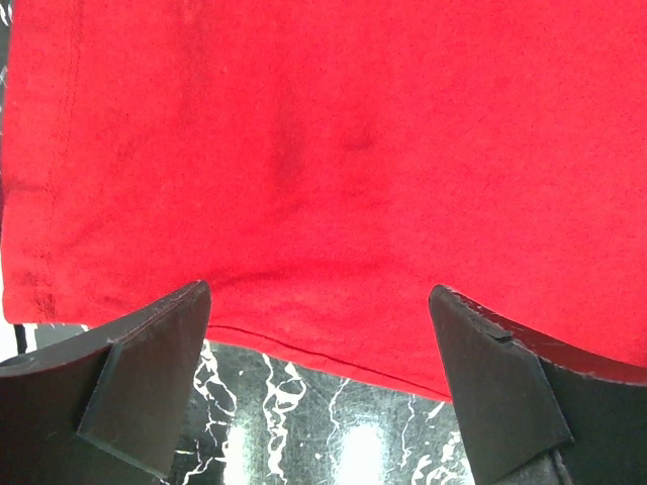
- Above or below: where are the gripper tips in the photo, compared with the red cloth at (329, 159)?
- below
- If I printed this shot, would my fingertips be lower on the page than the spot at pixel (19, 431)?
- no
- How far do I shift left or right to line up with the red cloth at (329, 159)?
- right: 0.003 metres
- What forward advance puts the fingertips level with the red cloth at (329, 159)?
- around 0.101 metres
